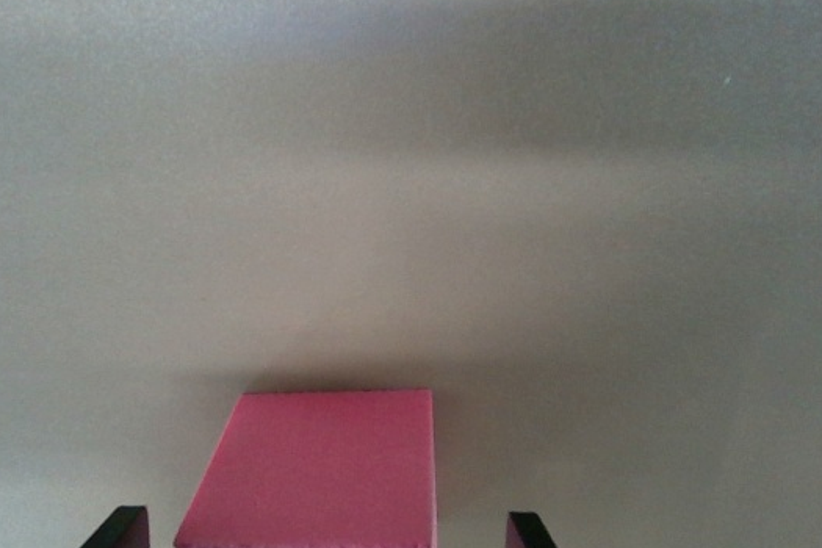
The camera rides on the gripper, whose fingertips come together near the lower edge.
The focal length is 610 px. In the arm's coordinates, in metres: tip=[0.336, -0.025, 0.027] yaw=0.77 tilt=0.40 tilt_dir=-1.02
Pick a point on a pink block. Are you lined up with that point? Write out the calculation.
Pink block: at (304, 544)
Going straight down, the gripper lands at: (328, 541)
Gap right in the picture: about 0.000 m
Gap up in the picture: about 0.027 m
Picture right, in the arm's axes = (cos(yaw), sin(yaw)) = (cos(0.77), sin(0.77)) = (0.718, 0.696)
Picture up, in the arm's axes = (-sin(yaw), cos(yaw)) = (-0.696, 0.718)
Move = gap right * picture right + gap up * picture up = 0.000 * (0.718, 0.696) + 0.027 * (-0.696, 0.718) = (-0.019, 0.019) m
Goal = tip + move = (0.336, -0.025) + (-0.019, 0.019) = (0.317, -0.006) m
Length of the move = sqrt((-0.019)^2 + 0.019^2) = 0.027 m
Lined up (within 0.02 m)? 0.027 >= 0.02, so no
